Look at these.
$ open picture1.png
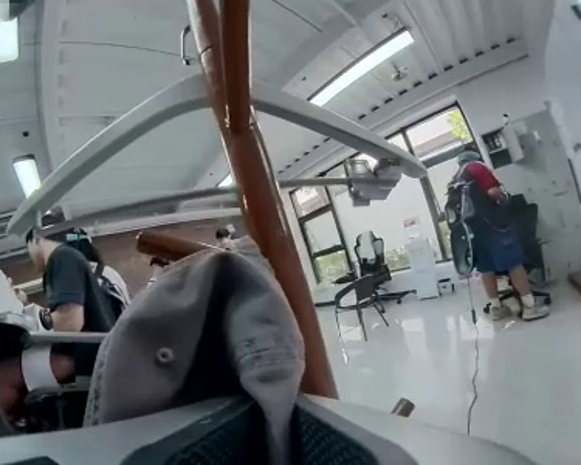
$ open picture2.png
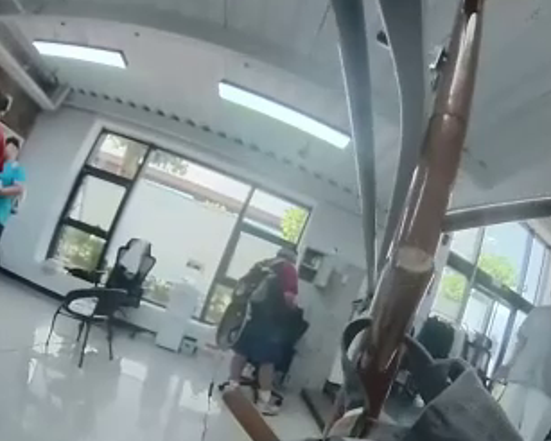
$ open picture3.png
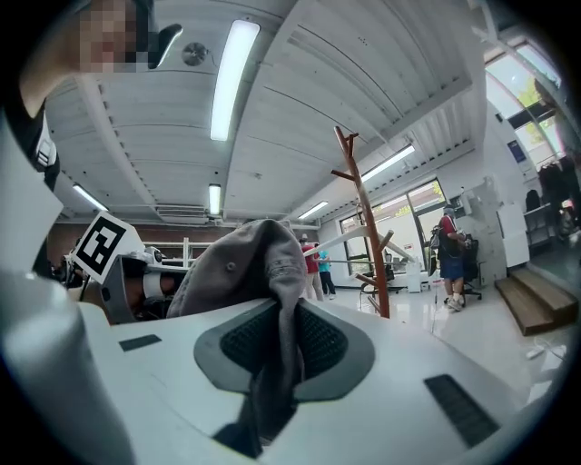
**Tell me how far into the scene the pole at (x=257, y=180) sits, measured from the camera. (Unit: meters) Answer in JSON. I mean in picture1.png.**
{"result_m": 0.17}

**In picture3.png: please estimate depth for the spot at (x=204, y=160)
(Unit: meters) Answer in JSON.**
{"result_m": 1.83}

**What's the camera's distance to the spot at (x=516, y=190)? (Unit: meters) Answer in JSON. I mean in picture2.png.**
{"result_m": 2.03}

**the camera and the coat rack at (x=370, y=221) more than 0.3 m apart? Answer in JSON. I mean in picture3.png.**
{"result": true}

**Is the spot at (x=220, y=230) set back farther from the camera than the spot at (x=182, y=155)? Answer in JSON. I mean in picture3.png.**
{"result": true}

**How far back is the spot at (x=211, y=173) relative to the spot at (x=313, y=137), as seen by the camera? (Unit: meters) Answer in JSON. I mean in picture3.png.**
{"result_m": 0.41}

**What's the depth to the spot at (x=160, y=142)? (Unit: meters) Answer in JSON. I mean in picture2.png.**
{"result_m": 3.71}

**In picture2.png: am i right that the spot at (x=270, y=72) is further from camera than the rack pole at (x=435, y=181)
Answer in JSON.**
{"result": true}

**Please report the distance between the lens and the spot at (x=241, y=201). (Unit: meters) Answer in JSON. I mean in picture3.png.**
{"result_m": 3.30}

